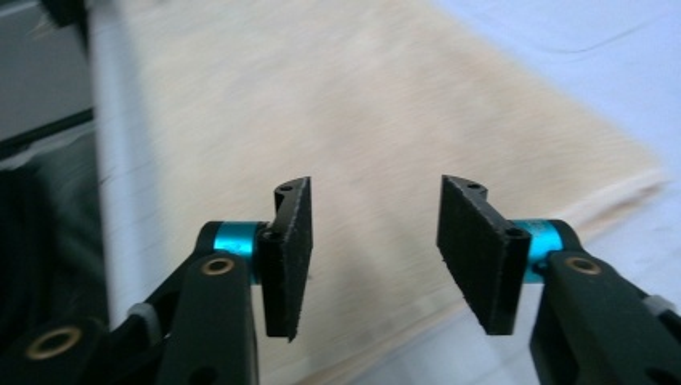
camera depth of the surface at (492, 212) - 8.0 centimeters
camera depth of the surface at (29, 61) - 154.6 centimeters
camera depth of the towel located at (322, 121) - 20.7 centimeters
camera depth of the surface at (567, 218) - 15.1 centimeters
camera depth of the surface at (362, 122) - 20.2 centimeters
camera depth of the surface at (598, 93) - 19.2 centimeters
